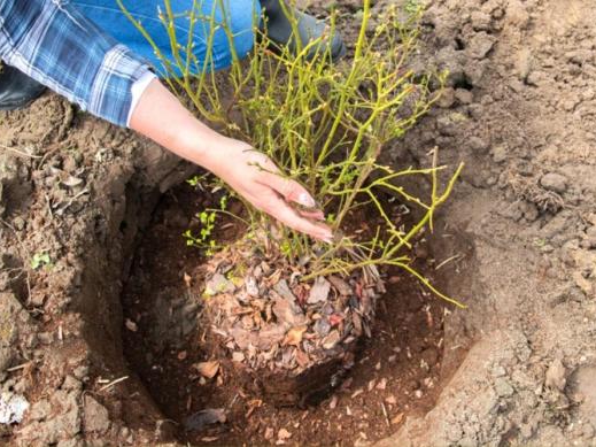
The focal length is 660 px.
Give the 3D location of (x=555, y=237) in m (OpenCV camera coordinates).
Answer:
(0.79, 0.04, 2.06)

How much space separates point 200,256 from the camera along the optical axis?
236cm

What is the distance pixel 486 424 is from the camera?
1.80m

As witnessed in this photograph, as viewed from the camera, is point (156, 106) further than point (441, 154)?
No

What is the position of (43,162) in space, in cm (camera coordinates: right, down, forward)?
(-82, -20, 208)

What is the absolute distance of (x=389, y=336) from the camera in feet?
7.27

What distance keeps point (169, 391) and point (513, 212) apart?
1248 millimetres

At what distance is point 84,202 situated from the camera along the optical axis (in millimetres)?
2047

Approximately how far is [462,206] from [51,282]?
131 centimetres

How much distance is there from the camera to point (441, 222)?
7.30 feet

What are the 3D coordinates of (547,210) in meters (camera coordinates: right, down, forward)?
(0.78, -0.04, 2.10)

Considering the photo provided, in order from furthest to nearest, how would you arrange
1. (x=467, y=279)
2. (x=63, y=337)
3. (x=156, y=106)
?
1. (x=467, y=279)
2. (x=63, y=337)
3. (x=156, y=106)

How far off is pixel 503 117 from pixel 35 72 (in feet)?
4.84

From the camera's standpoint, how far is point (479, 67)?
89.5 inches

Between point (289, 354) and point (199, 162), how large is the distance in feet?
2.50

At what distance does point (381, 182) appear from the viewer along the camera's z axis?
167cm

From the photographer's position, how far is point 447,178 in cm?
221

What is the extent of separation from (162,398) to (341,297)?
2.20 ft

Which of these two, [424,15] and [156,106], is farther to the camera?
[424,15]

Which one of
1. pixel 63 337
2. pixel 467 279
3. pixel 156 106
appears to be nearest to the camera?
pixel 156 106

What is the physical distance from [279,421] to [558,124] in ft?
4.38

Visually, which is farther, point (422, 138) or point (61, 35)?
point (422, 138)

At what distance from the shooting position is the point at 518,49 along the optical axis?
2345 millimetres
